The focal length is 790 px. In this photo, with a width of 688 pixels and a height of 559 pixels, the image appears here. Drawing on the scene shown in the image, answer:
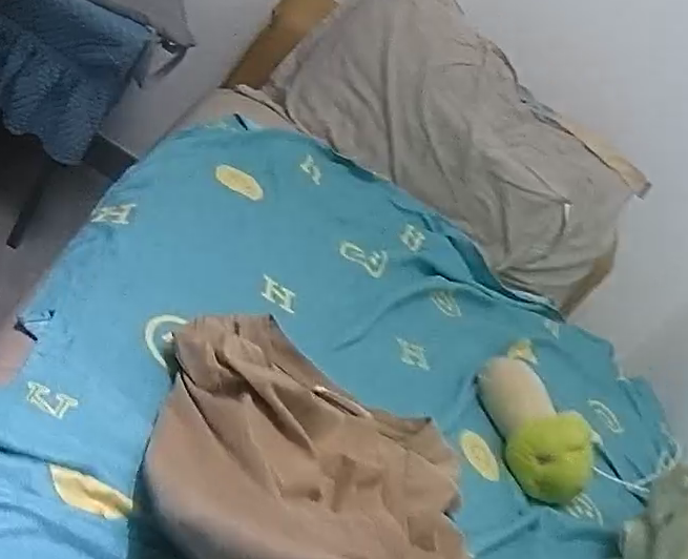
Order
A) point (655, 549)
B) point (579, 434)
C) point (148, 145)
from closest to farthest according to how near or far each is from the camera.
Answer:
point (655, 549), point (579, 434), point (148, 145)

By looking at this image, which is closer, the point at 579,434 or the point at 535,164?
the point at 579,434

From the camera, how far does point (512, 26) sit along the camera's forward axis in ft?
4.822

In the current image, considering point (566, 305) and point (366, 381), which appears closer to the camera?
point (366, 381)

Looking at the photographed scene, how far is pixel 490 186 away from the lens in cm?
137.0

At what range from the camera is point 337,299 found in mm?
922

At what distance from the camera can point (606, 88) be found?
59.36 inches

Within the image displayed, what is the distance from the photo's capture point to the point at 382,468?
2.090ft

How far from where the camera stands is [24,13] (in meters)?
1.075

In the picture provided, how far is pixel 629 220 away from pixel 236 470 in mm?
1314

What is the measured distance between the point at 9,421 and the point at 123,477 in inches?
3.39

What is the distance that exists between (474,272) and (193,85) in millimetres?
708

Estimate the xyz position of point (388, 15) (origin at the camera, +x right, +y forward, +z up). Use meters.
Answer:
(0.057, 1.306, 0.459)

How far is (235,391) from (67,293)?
0.625 ft

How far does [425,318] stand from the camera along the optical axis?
104.7 cm

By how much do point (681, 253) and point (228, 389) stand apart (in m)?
1.360

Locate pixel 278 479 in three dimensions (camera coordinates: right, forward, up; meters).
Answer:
(-0.049, 0.550, -0.141)

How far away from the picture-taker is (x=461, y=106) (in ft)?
4.410

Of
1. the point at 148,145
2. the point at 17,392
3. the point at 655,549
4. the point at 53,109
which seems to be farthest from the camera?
the point at 148,145

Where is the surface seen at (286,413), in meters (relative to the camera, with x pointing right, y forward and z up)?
(-0.045, 0.587, -0.099)

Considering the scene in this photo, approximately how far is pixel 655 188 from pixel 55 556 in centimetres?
148.0

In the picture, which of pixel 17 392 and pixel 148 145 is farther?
pixel 148 145

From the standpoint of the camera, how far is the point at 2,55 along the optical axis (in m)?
1.114
